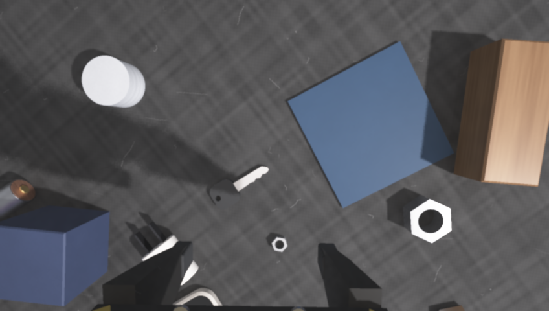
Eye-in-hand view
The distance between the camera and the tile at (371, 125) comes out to 8.1in.
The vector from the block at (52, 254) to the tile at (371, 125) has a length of 8.4in.
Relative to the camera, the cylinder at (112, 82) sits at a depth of 7.6in.
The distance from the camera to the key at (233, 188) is 8.4in.
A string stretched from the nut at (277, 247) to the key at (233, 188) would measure 2.1in.
